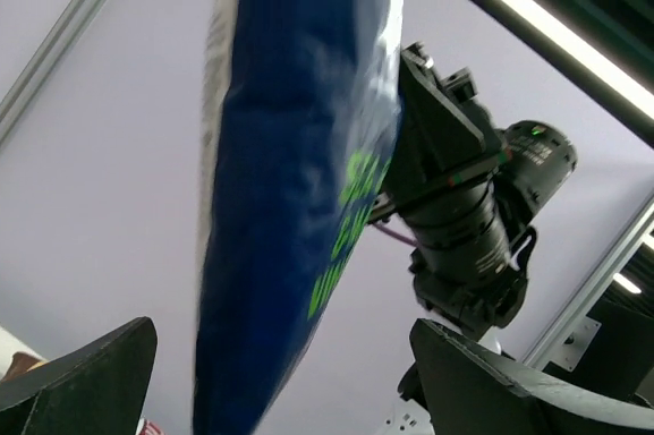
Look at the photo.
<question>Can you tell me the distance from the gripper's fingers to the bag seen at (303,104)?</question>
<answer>Approx. 8.1 centimeters.</answer>
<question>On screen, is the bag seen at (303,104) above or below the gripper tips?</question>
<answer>Above.</answer>
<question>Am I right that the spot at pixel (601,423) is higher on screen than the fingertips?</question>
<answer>No.</answer>
